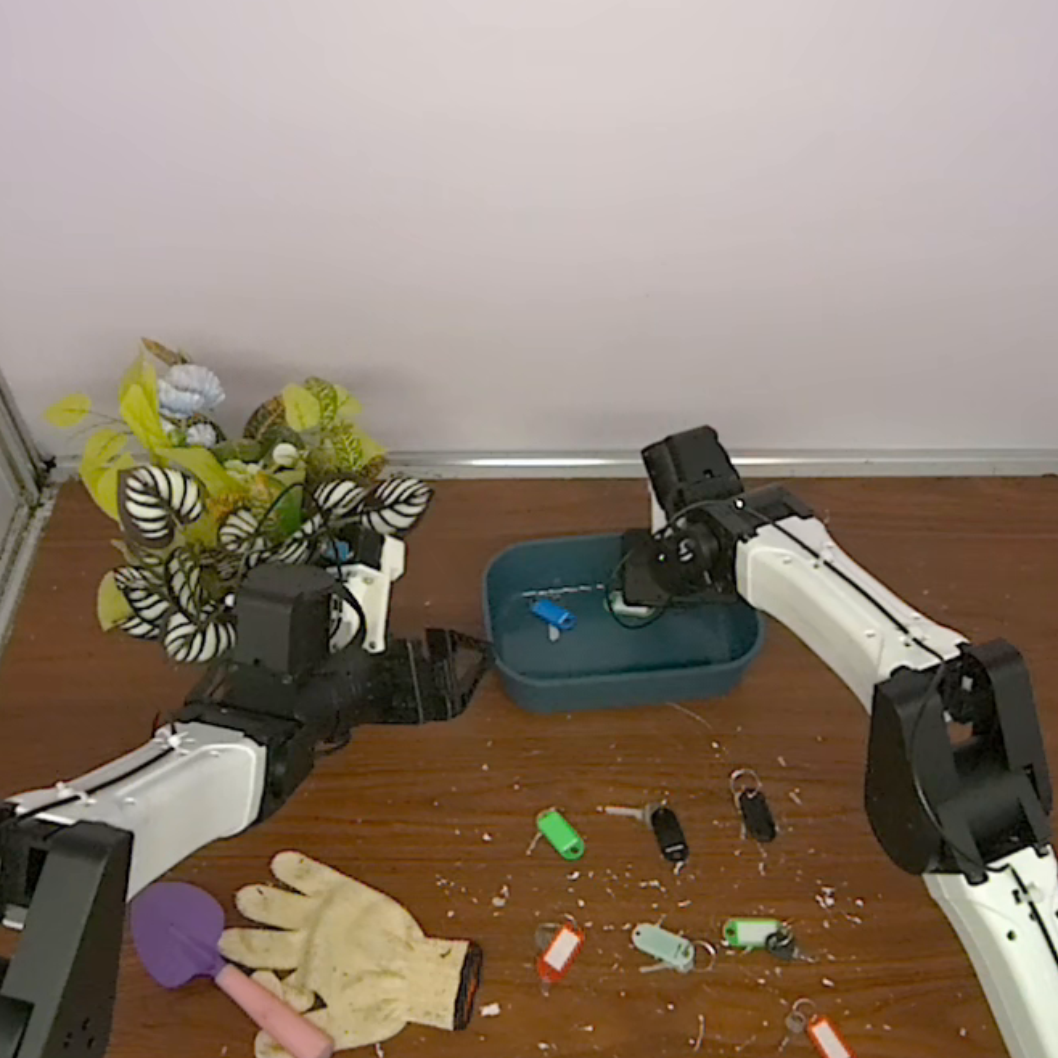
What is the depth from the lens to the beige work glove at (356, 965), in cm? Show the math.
True size ≈ 10.8 cm
Opposite edges: (322, 1031), (389, 899)
Apparent size = √((389 - 322)² + (1031 - 899)²) = 148 px
Focal length ≈ 1170 px
Distance from the camera = focal length × true size / apparent size = 1170 × 10.8 / 148 = 85.4 cm
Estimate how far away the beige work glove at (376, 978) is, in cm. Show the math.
True size ≈ 18.1 cm
Opposite edges: (272, 926), (479, 1031)
Apparent size = √((479 - 272)² + (1031 - 926)²) = 232 px
Distance from the camera = focal length × true size / apparent size = 1170 × 18.1 / 232 = 91.3 cm
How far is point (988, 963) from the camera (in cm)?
69.7
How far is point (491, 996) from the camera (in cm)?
88.5
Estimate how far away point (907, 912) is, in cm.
92.8
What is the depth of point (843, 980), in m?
0.89
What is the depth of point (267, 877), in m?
0.95
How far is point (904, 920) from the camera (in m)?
0.93
